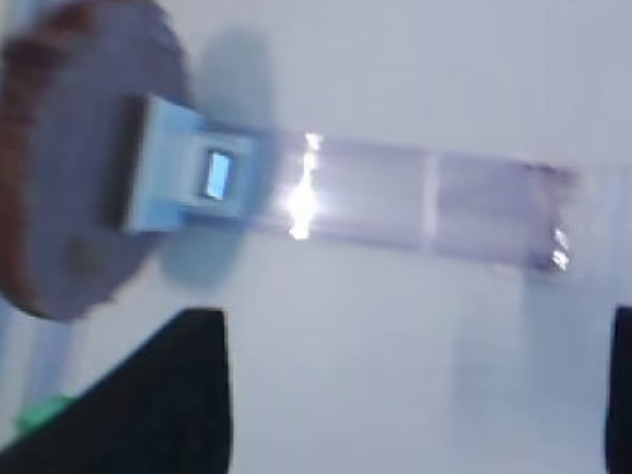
- greater camera distance (the point at <421, 291>, the standing patty near <73, 178>): the point at <421, 291>
- greater camera distance (the point at <108, 8>, the point at <406, 306>): the point at <406, 306>
- greater camera distance (the point at <395, 423>, the point at <60, 163>): the point at <395, 423>
- dist the standing patty near <73, 178> to the point at <406, 306>: 10.9 centimetres
